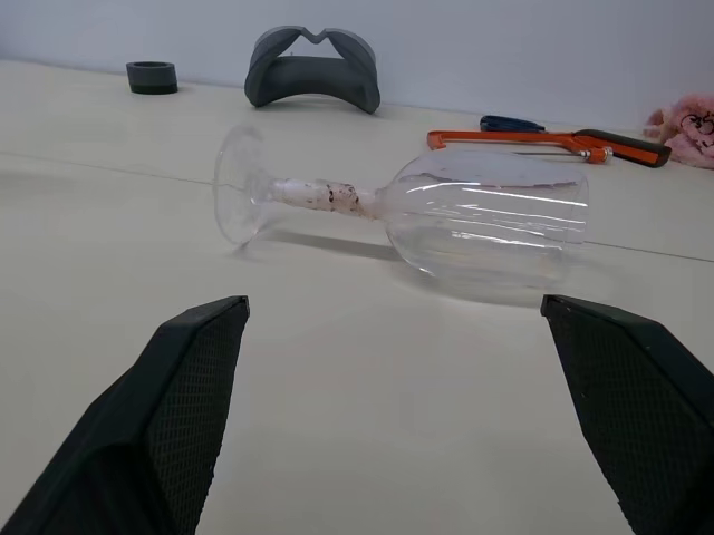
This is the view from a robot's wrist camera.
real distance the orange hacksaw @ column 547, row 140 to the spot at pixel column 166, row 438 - 522 millimetres
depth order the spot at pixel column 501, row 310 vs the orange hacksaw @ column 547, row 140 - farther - the orange hacksaw @ column 547, row 140
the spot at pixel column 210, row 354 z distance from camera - 78 millimetres
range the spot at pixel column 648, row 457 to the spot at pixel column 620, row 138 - 513 millimetres
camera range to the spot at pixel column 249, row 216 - 264 millimetres
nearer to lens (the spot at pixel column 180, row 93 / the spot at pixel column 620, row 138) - the spot at pixel column 620, row 138
